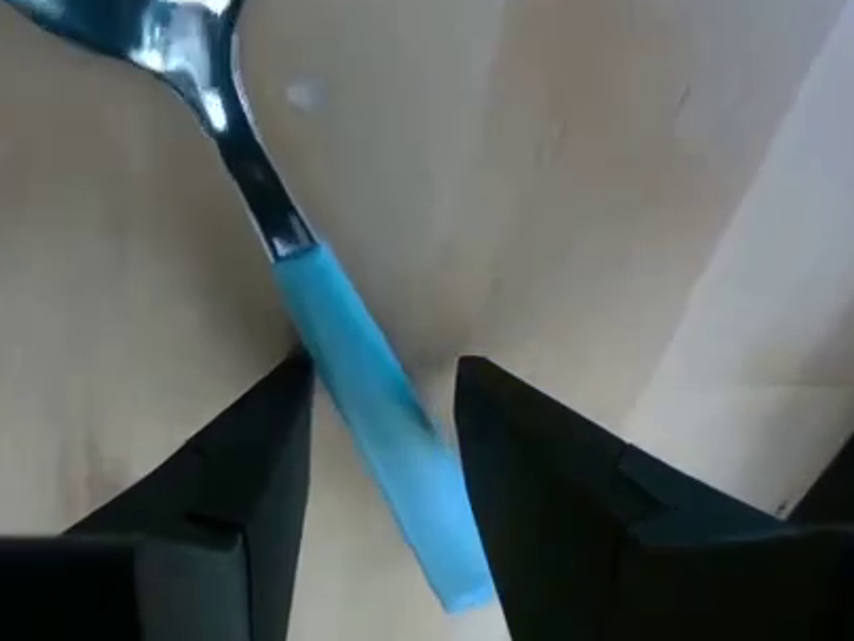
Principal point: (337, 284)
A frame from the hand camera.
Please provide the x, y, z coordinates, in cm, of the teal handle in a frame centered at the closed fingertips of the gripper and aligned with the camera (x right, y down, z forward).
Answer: (0.2, 1.1, 0.0)
